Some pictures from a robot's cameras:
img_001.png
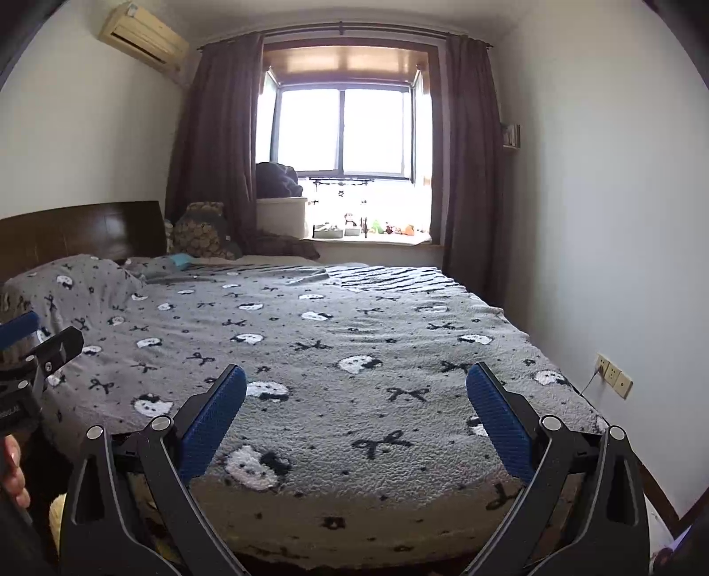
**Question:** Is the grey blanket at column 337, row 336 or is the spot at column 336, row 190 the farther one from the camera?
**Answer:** spot at column 336, row 190

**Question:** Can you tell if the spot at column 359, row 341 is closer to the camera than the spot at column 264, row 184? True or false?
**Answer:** True

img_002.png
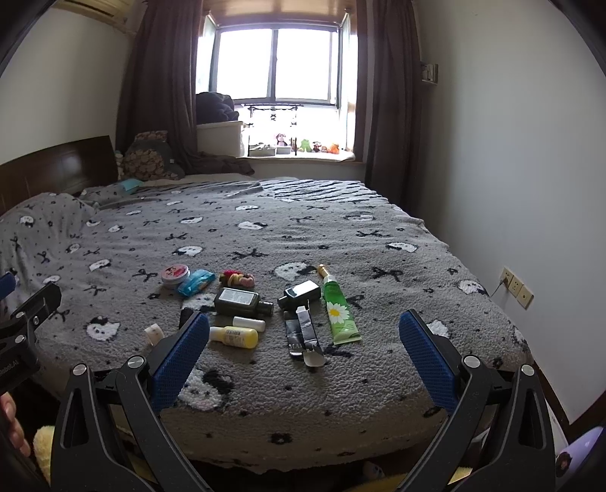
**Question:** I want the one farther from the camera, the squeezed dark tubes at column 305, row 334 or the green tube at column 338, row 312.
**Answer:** green tube

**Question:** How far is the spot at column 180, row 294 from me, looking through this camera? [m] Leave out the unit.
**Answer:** 0.44

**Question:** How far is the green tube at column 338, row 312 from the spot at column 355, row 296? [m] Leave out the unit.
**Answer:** 0.07

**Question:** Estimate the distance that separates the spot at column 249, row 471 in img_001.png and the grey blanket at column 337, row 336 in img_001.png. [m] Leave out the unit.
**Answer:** 0.45

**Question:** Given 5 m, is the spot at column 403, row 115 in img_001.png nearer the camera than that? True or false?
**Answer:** True

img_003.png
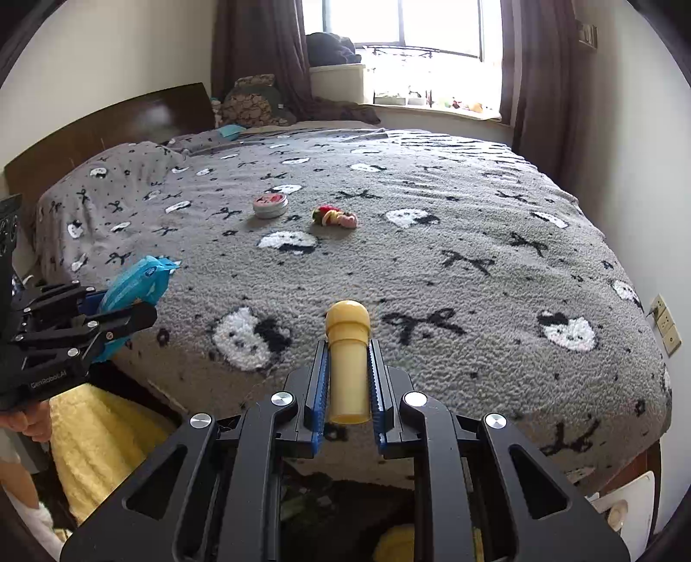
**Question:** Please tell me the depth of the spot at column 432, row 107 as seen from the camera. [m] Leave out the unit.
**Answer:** 1.46

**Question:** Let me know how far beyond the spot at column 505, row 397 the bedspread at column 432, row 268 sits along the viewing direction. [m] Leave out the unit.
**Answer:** 0.14

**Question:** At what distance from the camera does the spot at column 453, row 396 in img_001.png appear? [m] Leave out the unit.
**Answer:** 0.46

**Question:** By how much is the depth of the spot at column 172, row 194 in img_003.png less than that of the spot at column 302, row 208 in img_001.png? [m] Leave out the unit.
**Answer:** 1.23

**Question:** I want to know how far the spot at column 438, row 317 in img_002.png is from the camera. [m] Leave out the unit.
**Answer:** 0.38

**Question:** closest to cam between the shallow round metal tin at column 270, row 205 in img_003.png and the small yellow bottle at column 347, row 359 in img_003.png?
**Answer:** small yellow bottle

